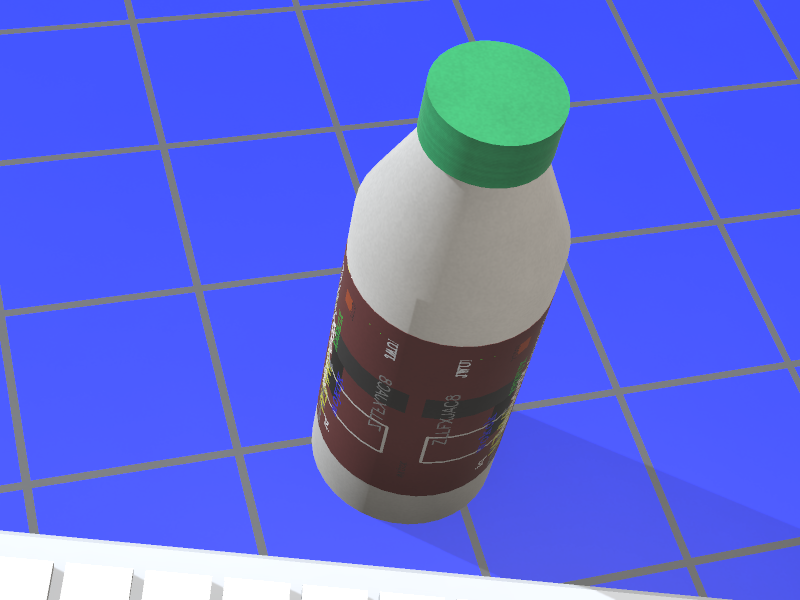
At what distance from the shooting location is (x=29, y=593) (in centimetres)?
36.7

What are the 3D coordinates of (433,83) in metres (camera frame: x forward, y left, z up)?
(0.318, -0.007, 0.044)

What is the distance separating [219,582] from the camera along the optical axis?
37.9 cm

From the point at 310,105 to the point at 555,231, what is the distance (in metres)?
0.177

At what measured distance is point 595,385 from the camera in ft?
1.473

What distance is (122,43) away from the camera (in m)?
0.505

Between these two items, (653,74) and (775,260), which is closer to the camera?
(775,260)

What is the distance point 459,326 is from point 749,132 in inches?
8.52

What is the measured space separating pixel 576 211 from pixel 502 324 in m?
0.151

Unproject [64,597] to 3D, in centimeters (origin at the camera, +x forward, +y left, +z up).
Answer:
(36.8, 7.9, -7.0)

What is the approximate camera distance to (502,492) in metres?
0.423

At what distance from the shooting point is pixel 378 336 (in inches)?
14.00

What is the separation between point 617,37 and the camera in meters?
0.541

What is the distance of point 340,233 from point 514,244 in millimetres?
144

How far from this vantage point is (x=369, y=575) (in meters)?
0.386

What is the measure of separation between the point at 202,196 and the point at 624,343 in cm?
13.4

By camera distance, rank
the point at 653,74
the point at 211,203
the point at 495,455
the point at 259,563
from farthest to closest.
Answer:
the point at 653,74
the point at 211,203
the point at 495,455
the point at 259,563

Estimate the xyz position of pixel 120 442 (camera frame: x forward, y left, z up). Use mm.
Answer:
(415, 74, -38)

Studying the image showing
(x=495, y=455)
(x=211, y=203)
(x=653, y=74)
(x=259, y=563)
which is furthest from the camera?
(x=653, y=74)

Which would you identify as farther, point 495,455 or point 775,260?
point 775,260

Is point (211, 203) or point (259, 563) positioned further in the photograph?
point (211, 203)

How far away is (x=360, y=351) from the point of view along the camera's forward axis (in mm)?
365

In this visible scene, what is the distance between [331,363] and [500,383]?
0.045 meters
